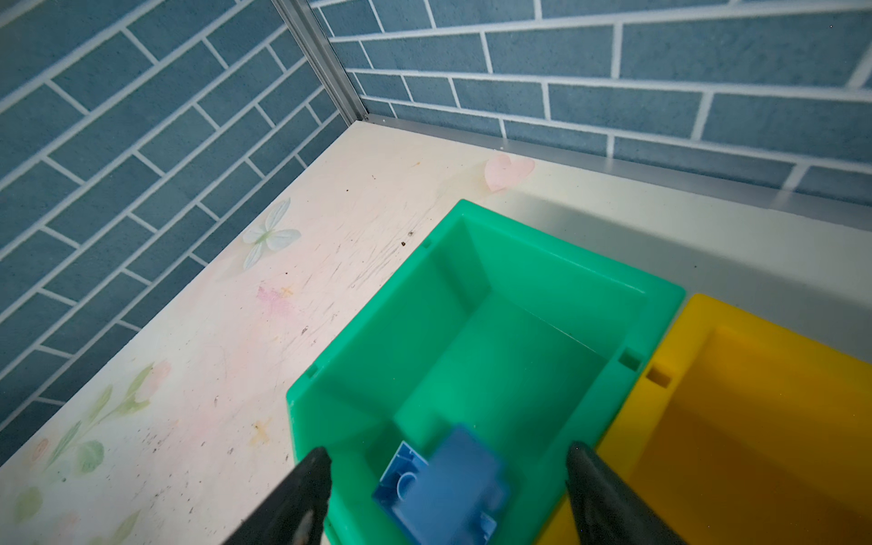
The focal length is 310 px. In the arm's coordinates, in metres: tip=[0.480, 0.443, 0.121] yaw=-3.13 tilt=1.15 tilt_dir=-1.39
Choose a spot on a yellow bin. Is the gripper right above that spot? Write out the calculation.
Yellow bin: at (737, 439)
Spot straight below the gripper: (504, 494)
Error right in the image ≈ 0.114 m
Error up in the image ≈ 0.016 m
Image right, in the arm's axes = (cos(yaw), sin(yaw)) = (cos(-3.13), sin(-3.13)) = (-1.000, -0.012)
Image up, in the arm's axes = (-sin(yaw), cos(yaw)) = (0.012, -1.000)
Move = error right * image right + error up * image up = 0.114 * (-1.000, -0.012) + 0.016 * (0.012, -1.000) = (-0.114, -0.017) m
New position = tip + move = (0.480, 0.443) + (-0.114, -0.017) = (0.366, 0.426) m
Distance to move = sqrt((-0.114)^2 + (-0.017)^2) = 0.115 m
Lined up (within 0.02 m)? 0.115 >= 0.02, so no
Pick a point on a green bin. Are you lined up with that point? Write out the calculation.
Green bin: at (507, 335)
Spot straight below the gripper: (504, 494)
Error right in the image ≈ 0.014 m
Error up in the image ≈ 0.086 m
Image right, in the arm's axes = (cos(yaw), sin(yaw)) = (cos(-3.13), sin(-3.13)) = (-1.000, -0.012)
Image up, in the arm's axes = (-sin(yaw), cos(yaw)) = (0.012, -1.000)
Move = error right * image right + error up * image up = 0.014 * (-1.000, -0.012) + 0.086 * (0.012, -1.000) = (-0.013, -0.086) m
New position = tip + move = (0.480, 0.443) + (-0.013, -0.086) = (0.467, 0.357) m
Distance to move = sqrt((-0.013)^2 + (-0.086)^2) = 0.087 m
Lined up (within 0.02 m)? 0.087 >= 0.02, so no
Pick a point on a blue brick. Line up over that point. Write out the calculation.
Blue brick: at (643, 110)
Spot straight below the gripper: (504, 494)
Error right in the image ≈ 0.148 m
Error up in the image ≈ 0.234 m
Image right, in the arm's axes = (cos(yaw), sin(yaw)) = (cos(-3.13), sin(-3.13)) = (-1.000, -0.012)
Image up, in the arm's axes = (-sin(yaw), cos(yaw)) = (0.012, -1.000)
Move = error right * image right + error up * image up = 0.148 * (-1.000, -0.012) + 0.234 * (0.012, -1.000) = (-0.145, -0.236) m
New position = tip + move = (0.480, 0.443) + (-0.145, -0.236) = (0.335, 0.207) m
Distance to move = sqrt((-0.145)^2 + (-0.236)^2) = 0.277 m
Lined up before the move (within 0.02 m)? 0.277 >= 0.02, so no
